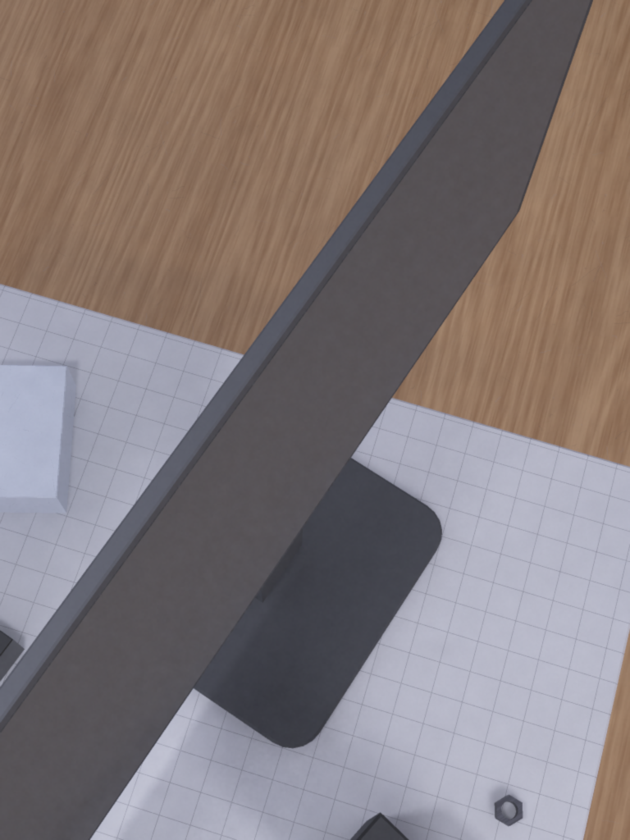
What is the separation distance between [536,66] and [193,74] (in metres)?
1.287

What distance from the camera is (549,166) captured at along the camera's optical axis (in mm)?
1859

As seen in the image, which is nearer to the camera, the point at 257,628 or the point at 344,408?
the point at 344,408

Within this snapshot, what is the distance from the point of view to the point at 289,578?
996mm

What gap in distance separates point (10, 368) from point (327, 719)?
0.368m

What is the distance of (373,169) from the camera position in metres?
1.851

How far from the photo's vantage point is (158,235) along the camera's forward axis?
1.810 metres

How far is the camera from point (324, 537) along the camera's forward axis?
3.304 feet

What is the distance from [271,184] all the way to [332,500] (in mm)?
919

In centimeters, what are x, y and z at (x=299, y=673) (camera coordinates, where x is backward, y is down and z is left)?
(-97.2, 19.2, 1.2)

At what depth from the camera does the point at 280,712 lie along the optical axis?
3.155ft

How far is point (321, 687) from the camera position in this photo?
968 mm

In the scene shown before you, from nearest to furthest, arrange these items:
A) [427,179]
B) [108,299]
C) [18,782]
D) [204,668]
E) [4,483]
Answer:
[18,782] < [427,179] < [204,668] < [4,483] < [108,299]

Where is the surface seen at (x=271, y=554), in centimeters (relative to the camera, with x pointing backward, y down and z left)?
(-81.9, 8.6, 2.8)

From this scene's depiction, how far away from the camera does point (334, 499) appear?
1.017 m

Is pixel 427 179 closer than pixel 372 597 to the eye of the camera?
Yes

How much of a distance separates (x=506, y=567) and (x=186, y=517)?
20.32 inches

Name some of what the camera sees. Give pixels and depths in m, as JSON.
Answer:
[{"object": "monitor", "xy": [285, 468], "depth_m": 0.690}]
